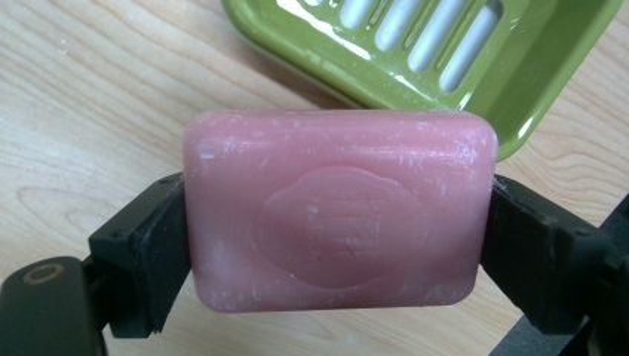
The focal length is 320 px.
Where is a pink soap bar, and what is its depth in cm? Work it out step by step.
Pixel: (337, 196)
Edges: (188, 211), (487, 208)
Size in pixels = sqrt((487 - 188)**2 + (211 - 208)**2) = 299 px
Real size ~ 6.8 cm
Distance from the camera = focal length * real size / size in pixels = 320 * 6.8 / 299 = 7.3 cm
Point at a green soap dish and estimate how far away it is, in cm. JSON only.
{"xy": [481, 57], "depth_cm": 13.2}
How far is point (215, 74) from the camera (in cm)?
14.1
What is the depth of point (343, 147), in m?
0.07
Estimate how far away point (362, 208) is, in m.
0.07
